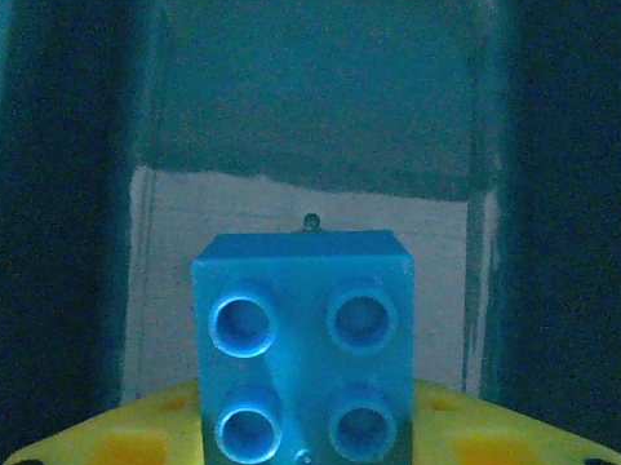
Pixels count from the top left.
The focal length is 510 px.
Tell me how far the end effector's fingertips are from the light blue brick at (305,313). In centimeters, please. 3 centimeters
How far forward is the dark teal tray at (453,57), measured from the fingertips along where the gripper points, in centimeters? 12 centimeters
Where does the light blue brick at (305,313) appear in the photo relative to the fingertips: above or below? above
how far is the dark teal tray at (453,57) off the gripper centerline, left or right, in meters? right 0.05 meters
